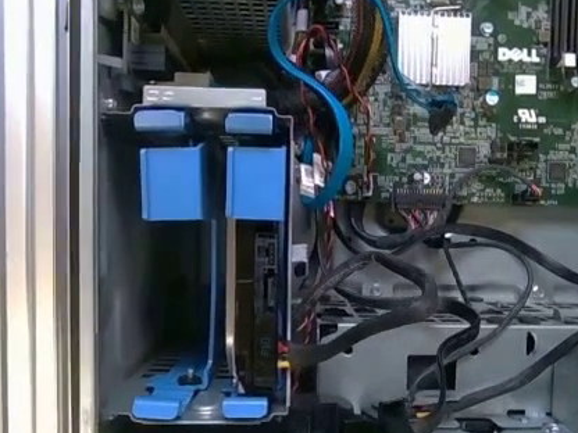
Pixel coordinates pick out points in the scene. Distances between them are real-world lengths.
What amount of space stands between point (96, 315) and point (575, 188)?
0.29m

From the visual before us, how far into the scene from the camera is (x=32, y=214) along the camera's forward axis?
0.35 m

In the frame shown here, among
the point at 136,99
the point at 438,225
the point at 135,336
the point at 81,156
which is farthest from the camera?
the point at 438,225

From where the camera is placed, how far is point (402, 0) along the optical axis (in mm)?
340

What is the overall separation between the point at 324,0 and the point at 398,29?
1.85 inches

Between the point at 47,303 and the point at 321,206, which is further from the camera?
the point at 47,303

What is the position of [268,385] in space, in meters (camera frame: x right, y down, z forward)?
(-0.008, 0.064, 0.205)

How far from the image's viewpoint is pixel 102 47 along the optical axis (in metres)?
0.21

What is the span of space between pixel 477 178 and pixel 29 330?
29.7 cm

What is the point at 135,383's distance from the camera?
227 mm

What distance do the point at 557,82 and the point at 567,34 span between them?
30 mm

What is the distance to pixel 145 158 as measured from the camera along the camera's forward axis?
0.661ft

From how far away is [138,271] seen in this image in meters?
0.25

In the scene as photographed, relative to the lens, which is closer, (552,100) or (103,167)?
(103,167)

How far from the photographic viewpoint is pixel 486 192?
0.34 meters

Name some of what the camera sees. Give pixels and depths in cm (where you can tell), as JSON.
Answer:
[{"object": "green motherboard", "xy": [537, 126], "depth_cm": 34.1}, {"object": "blue cable", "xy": [343, 133]}, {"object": "disk", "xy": [261, 290], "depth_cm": 20.6}, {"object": "black cables", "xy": [470, 324]}]

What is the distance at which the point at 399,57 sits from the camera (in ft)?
1.09

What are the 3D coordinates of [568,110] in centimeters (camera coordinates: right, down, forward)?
(17.6, -6.7, 34.2)
